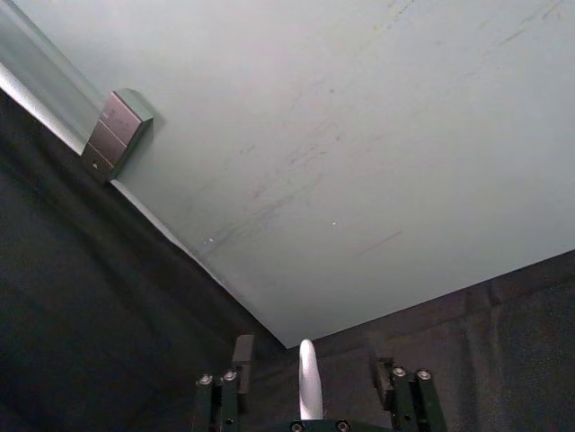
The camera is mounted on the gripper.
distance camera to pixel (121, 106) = 76.7 cm
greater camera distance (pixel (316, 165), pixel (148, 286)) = pixel (148, 286)
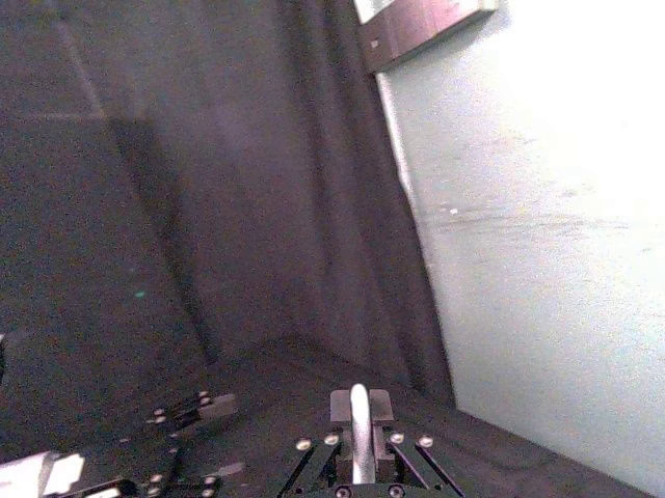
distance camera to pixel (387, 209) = 84.8 cm
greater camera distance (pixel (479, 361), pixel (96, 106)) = pixel (479, 361)
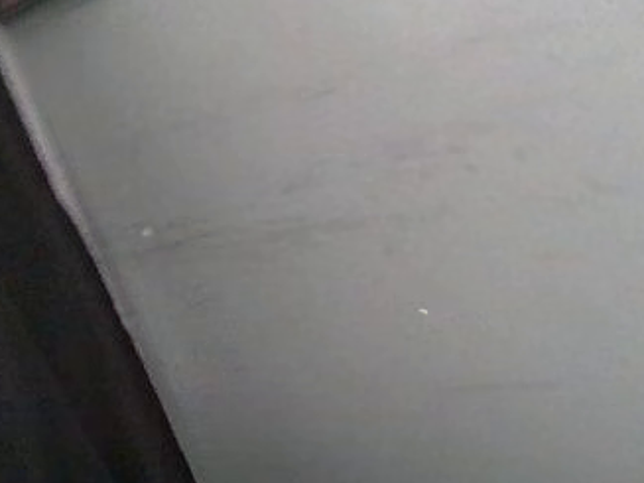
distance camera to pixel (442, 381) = 82.8 cm
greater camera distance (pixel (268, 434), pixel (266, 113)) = pixel (268, 434)
